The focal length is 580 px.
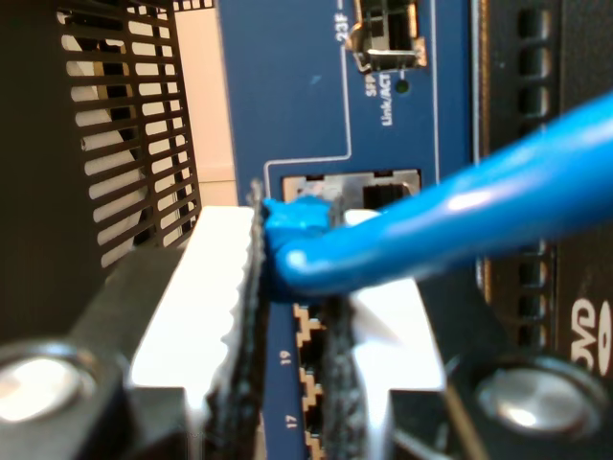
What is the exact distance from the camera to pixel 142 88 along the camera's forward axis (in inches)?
16.78

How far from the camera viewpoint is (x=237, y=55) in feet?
0.34

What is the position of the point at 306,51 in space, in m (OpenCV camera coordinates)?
(-0.001, -0.031, 0.103)

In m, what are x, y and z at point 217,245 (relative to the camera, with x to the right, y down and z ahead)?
(-0.015, 0.003, 0.092)

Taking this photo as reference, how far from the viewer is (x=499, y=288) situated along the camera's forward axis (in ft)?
0.33

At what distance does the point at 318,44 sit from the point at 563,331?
2.54 inches

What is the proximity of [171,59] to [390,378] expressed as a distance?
18.53 inches

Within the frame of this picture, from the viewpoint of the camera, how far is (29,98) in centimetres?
29.1

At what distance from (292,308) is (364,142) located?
3.5 cm

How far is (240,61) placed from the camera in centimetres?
10.5

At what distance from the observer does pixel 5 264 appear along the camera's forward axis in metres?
0.28

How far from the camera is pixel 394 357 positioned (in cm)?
6.9

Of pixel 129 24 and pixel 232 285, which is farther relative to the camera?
pixel 129 24

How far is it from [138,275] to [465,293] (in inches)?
1.83

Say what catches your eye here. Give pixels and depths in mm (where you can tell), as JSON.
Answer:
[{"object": "blue switch", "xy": [287, 86], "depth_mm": 105}, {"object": "cable", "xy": [461, 217]}]

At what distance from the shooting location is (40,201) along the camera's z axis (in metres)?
0.30

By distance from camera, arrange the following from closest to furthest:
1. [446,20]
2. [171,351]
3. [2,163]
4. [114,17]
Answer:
[171,351] < [446,20] < [2,163] < [114,17]

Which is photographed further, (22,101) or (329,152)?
(22,101)
